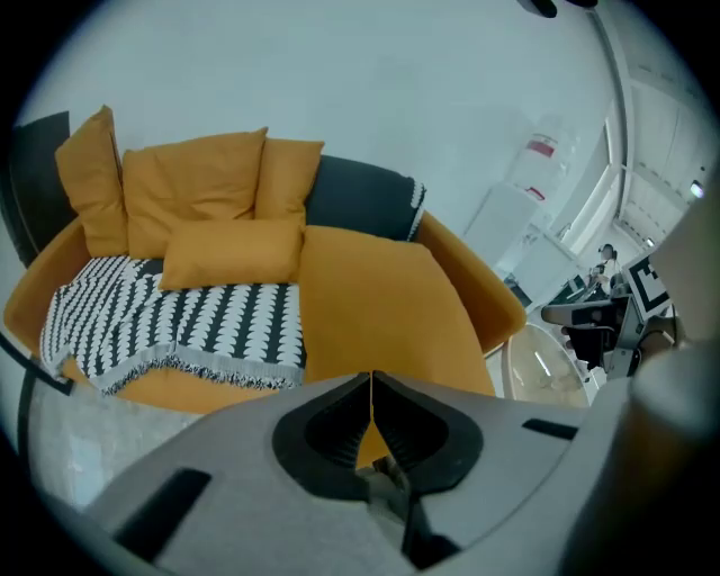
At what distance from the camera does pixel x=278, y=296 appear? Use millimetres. Roughly 371 mm.
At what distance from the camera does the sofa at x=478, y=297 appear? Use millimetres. Roughly 436 mm.
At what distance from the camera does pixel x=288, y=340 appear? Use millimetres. Roughly 315 mm.
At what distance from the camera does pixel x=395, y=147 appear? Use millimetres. Roughly 545 mm.
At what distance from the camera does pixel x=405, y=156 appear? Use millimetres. Roughly 577 mm.
